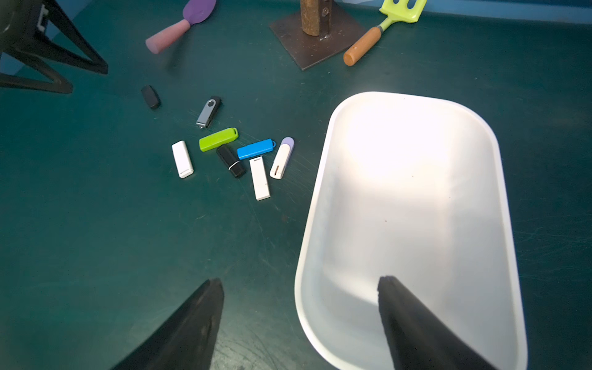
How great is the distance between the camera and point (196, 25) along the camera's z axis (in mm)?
460

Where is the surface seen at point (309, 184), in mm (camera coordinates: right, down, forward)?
(21, 7, 283)

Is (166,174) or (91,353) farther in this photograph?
(166,174)

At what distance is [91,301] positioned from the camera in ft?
0.81

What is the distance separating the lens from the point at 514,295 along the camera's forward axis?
0.516 feet

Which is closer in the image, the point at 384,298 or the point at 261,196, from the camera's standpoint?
the point at 384,298

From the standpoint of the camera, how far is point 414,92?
0.33m

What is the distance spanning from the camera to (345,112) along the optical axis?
9.85 inches

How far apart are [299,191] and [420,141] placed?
16.9cm

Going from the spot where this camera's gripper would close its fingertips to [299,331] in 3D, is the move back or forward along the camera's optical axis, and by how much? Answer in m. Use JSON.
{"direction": "forward", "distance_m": 0.122}

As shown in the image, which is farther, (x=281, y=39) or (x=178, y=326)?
(x=281, y=39)

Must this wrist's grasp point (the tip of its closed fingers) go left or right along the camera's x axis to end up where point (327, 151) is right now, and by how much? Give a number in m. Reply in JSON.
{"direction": "right", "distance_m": 0.035}

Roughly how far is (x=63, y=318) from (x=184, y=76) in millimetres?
372

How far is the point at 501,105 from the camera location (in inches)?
12.03

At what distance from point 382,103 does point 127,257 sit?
36.5cm

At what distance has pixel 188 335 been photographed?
6.9 centimetres

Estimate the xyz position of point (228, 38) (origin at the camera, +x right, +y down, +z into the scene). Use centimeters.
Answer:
(-13.9, -27.3, 43.2)

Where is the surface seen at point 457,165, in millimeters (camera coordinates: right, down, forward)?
(195, -14, 248)

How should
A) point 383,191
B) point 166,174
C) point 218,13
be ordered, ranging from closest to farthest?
point 383,191, point 166,174, point 218,13

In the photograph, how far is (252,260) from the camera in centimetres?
25.1

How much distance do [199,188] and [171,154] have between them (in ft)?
0.26

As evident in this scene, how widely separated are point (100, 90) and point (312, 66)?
41.0 cm

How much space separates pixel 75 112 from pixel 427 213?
600mm

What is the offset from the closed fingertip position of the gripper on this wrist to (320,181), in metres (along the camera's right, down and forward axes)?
(0.026, -0.048, 0.116)

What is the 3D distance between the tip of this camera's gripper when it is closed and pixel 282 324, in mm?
158

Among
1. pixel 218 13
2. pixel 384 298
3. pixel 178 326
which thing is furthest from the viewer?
pixel 218 13

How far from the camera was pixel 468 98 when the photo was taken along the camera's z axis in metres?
0.32
